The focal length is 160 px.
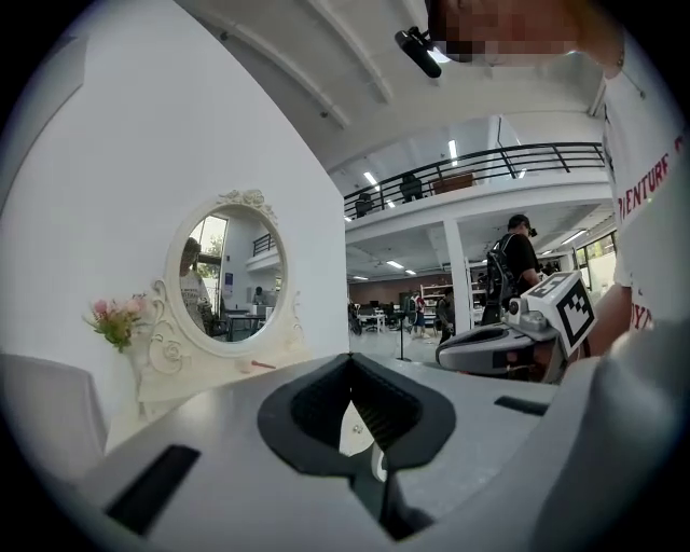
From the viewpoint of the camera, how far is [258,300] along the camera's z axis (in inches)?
27.40

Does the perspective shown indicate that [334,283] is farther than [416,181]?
No

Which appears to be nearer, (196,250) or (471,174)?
(196,250)

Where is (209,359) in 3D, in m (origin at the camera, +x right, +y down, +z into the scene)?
(-0.496, 0.311, 0.453)

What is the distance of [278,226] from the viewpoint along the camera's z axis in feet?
2.561

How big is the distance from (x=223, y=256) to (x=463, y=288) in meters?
2.818

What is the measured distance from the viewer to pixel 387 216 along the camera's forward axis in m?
3.040

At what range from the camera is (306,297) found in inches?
35.37

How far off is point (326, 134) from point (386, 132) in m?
1.653

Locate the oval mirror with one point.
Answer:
(224, 284)

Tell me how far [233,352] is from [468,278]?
2.876 metres

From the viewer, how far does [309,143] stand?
3.942 m

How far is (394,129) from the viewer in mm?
3235

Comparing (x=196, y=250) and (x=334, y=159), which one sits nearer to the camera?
(x=196, y=250)

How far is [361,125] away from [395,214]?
9.300 ft

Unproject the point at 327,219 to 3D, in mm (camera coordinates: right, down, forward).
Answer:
(-138, -414, 1176)

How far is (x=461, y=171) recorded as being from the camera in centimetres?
256.0

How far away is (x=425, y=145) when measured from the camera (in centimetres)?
361.5
